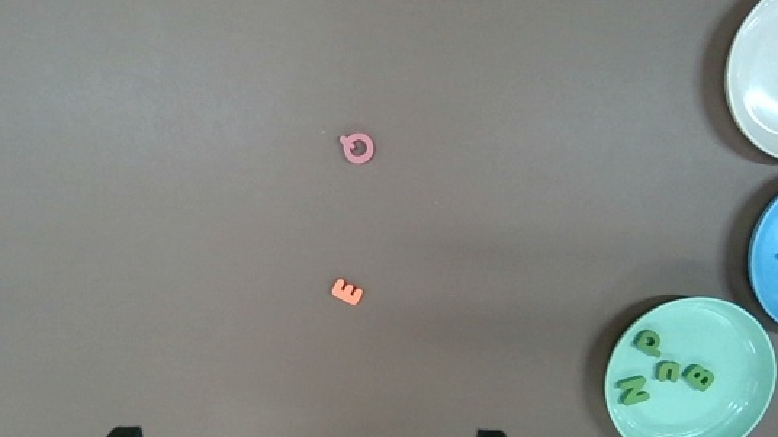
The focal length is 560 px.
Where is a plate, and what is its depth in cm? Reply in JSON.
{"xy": [711, 344], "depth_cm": 65.6}
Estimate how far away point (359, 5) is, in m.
0.597
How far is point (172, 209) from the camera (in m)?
0.625
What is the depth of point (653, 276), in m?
0.649
